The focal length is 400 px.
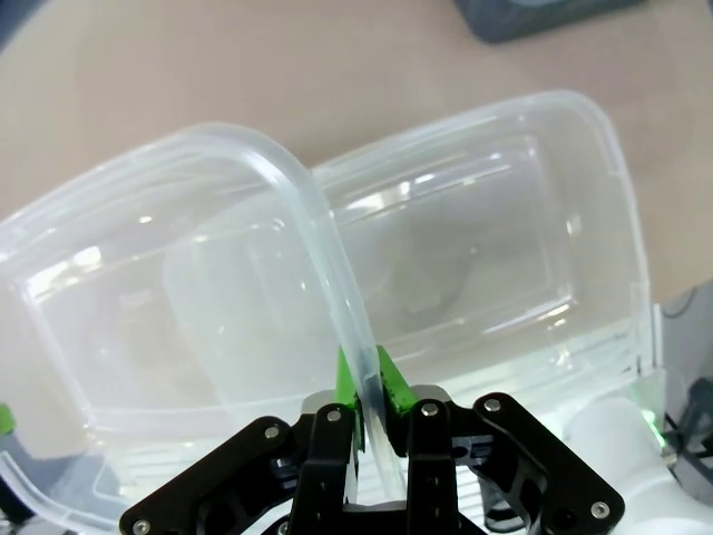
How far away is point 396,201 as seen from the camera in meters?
0.34

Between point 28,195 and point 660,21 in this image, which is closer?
point 660,21

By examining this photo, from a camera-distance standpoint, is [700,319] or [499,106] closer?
[499,106]

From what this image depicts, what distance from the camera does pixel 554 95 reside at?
29.6cm

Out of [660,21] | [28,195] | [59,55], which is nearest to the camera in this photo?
[660,21]

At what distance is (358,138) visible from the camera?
1.075 feet

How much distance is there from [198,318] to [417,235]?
0.687 ft

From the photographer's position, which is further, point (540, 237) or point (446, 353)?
point (446, 353)

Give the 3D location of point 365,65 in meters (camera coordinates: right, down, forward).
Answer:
(0.007, -0.177, 0.310)

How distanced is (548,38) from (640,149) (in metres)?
0.13

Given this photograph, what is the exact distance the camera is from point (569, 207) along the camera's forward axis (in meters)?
0.32

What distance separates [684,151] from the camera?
288mm

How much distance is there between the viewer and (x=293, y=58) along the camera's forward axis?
31.5 cm

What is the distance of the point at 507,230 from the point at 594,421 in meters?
0.37

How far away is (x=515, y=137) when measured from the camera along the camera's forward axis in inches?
12.25

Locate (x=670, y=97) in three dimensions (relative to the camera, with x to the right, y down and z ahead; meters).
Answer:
(0.300, -0.170, 0.276)

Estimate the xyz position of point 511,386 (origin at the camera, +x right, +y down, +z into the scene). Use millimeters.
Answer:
(152, 109, 369)

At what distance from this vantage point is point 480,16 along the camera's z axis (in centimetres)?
26.2

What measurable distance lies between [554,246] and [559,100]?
5.11 inches

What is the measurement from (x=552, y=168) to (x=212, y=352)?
1.152 ft

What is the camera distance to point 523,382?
0.37 m

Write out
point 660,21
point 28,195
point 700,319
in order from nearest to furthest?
point 660,21
point 28,195
point 700,319

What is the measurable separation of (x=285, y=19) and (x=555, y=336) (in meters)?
0.38
